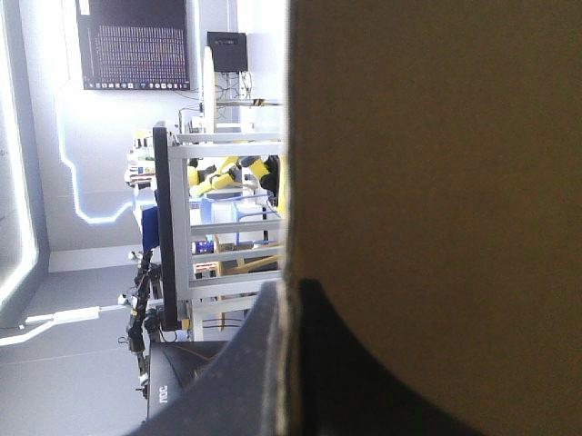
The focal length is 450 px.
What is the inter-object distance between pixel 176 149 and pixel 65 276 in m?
4.745

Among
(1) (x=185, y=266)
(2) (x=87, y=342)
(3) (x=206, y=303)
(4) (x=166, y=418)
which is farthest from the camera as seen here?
(2) (x=87, y=342)

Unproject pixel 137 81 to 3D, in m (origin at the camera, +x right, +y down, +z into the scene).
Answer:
(-1.898, -1.456, 5.746)

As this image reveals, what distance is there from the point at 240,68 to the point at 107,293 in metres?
3.239

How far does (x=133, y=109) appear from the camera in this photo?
18.932 feet

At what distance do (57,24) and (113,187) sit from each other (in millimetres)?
2041

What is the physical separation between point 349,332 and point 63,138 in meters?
6.238

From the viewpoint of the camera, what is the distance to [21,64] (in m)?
5.241

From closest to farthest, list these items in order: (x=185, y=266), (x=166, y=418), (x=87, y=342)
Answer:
1. (x=166, y=418)
2. (x=185, y=266)
3. (x=87, y=342)

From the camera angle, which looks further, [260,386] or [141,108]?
[141,108]

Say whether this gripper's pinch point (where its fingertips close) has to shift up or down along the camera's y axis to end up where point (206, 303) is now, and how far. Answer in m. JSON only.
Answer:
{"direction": "down", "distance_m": 0.584}

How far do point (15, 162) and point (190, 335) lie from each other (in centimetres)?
380.9

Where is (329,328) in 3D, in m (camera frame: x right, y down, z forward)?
(0.008, 0.027, 0.090)

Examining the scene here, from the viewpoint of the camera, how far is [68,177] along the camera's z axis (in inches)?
225.52

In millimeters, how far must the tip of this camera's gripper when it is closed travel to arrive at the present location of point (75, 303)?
5841

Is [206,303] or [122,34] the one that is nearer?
[206,303]

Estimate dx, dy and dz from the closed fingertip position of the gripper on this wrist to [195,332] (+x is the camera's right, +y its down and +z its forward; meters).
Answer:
(-0.495, 0.712, 2.318)

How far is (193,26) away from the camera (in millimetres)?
5747

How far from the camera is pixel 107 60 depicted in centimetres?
560.5

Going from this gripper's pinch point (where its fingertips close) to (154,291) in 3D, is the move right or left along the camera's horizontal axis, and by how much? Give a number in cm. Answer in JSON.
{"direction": "left", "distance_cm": 75.8}

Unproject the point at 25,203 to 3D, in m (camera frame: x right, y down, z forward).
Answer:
(-3.048, 0.097, 5.283)

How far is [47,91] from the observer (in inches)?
215.18

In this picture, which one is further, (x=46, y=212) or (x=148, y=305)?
(x=46, y=212)

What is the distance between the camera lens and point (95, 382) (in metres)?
4.310

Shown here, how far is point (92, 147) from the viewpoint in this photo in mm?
5733

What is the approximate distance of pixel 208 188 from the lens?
164.58 inches

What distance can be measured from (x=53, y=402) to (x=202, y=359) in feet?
9.525
